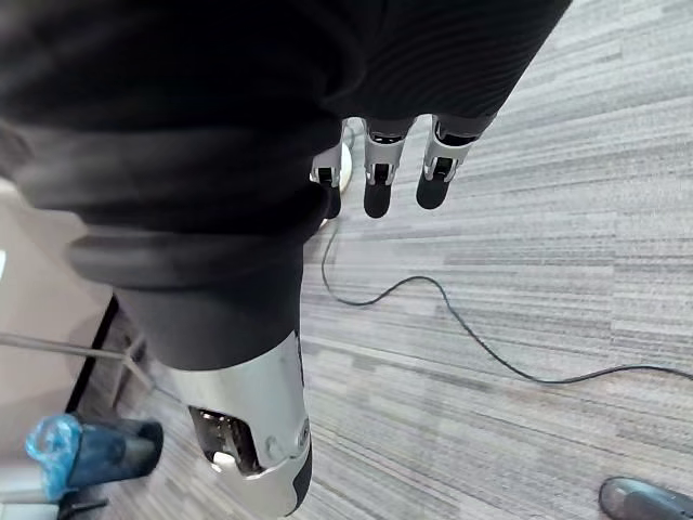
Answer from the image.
Seen from the camera, which is farther off, the spot at pixel [473, 466] or the spot at pixel [642, 450]?
Looks like the spot at pixel [473, 466].

Tell me how far into the scene the spot at pixel [423, 235] sits, measured from the camera.
Close to 79.2cm.

Depth check: is the spot at pixel [580, 421] in front of the spot at pixel [282, 485] from the camera's point of view?
Nope.

Tell me the distance from the viewpoint to the spot at pixel [334, 408].
I'd say 77.7cm.

What's the distance from my viewpoint to the spot at pixel [488, 28]?
It's about 6.1cm away.

Quick check: how far is the spot at pixel [282, 485] from the spot at pixel [423, 235]?
About 74.8cm apart.

How far would I have to move to get from the spot at pixel [642, 450] to the spot at pixel [580, 421] in a straight line?
My estimate is 7.6cm.

